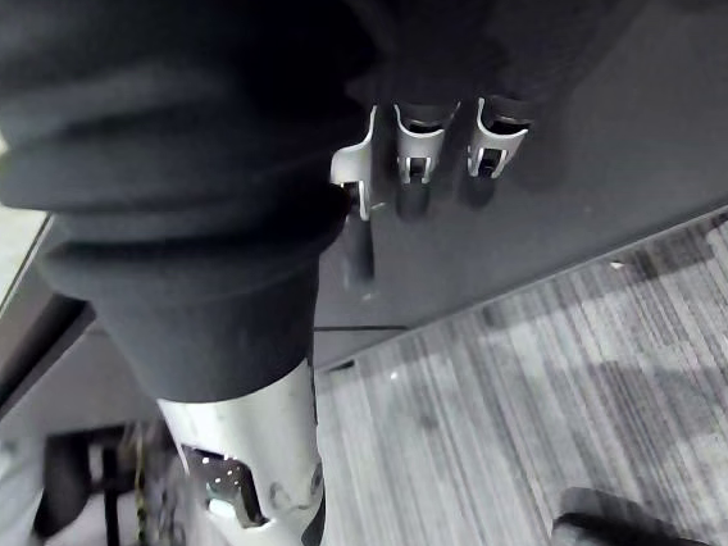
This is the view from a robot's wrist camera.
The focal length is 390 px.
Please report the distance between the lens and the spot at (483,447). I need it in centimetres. The spot at (483,447) sits about 67.9 cm away.
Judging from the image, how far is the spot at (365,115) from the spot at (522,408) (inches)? It comes to 27.3 in.
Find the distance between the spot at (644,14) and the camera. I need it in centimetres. Depth: 9.0 cm.
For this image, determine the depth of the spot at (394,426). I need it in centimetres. Close to 81.2 cm.
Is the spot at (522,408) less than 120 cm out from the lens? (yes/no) yes
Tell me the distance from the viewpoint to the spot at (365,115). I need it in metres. About 0.060 m.
